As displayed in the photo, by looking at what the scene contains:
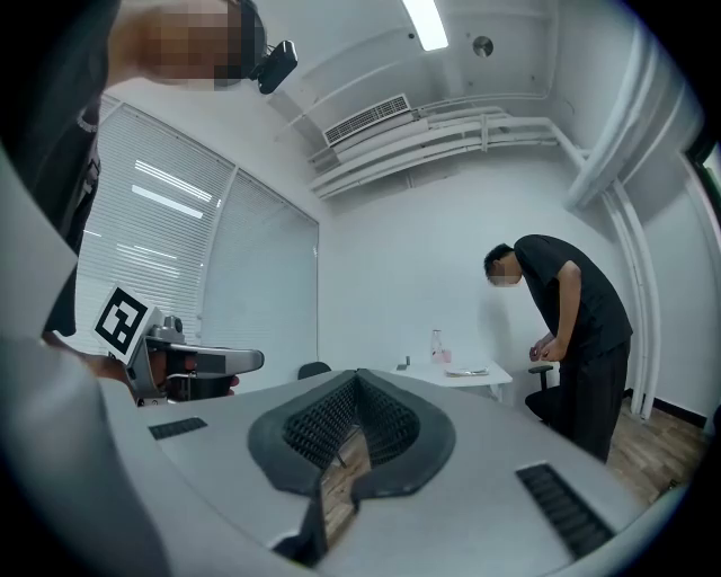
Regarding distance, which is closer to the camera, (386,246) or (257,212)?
(257,212)

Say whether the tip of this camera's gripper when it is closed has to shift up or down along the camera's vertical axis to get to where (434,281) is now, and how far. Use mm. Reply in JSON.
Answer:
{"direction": "up", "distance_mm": 88}

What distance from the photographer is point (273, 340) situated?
4.141ft

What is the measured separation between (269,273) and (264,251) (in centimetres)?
18.7

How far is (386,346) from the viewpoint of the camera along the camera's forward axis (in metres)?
1.630

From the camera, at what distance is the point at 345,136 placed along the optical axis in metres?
1.388

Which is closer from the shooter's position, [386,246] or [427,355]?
[427,355]

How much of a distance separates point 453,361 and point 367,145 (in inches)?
88.64

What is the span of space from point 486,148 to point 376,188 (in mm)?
1378

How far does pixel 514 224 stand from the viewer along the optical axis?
1.274 metres

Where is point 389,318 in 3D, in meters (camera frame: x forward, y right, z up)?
(1.680, 0.303, -0.338)

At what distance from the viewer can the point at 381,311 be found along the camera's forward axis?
173.0 cm

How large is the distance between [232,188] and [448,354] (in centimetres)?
229.1

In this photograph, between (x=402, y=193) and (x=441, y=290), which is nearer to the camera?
(x=441, y=290)

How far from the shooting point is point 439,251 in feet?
5.172

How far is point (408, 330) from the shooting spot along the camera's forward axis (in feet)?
5.163

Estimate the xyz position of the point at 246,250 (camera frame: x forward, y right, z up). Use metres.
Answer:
(1.168, -0.875, 0.264)

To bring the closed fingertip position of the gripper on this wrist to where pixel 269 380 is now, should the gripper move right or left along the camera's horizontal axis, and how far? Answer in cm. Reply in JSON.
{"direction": "left", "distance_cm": 69.7}

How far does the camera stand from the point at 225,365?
0.135m

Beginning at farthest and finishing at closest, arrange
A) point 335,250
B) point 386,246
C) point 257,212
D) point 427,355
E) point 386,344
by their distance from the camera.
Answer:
point 335,250 > point 386,246 > point 386,344 > point 427,355 > point 257,212

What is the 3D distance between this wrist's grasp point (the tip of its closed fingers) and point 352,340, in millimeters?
1790

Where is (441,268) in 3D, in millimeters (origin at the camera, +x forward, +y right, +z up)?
(1545, 790, 154)

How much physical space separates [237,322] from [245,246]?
0.581m

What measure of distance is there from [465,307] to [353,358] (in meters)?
1.245

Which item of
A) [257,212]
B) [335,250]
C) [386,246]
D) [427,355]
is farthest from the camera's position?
[335,250]

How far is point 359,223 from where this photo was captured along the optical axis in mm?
2072

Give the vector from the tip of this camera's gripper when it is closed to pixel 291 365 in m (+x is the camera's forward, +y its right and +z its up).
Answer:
(1.252, -0.589, -0.659)
